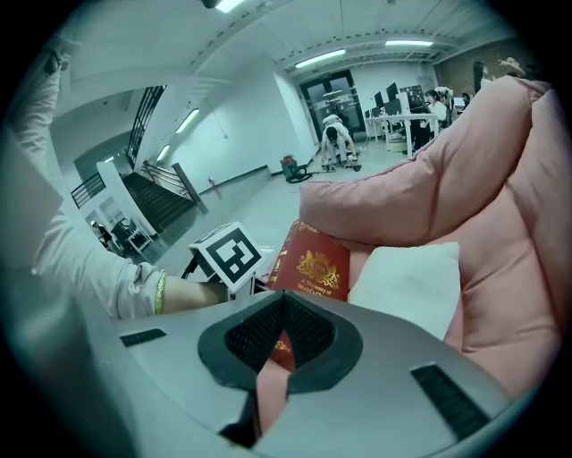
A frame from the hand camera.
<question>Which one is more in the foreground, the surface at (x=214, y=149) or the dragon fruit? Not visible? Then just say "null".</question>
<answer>null</answer>
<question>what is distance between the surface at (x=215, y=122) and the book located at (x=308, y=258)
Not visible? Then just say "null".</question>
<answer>14 feet</answer>
